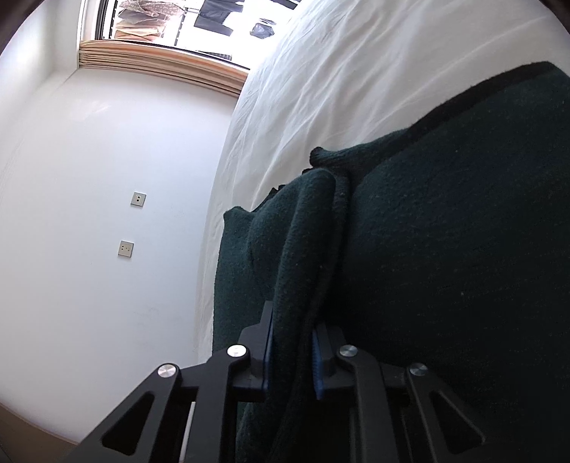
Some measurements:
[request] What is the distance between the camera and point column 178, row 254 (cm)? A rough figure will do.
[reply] 145 centimetres
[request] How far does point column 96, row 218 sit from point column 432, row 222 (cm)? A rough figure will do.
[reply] 177 centimetres
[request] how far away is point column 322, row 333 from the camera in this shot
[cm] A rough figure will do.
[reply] 10 centimetres
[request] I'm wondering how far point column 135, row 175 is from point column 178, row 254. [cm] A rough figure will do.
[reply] 71 centimetres
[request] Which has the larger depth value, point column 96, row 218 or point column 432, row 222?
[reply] point column 96, row 218
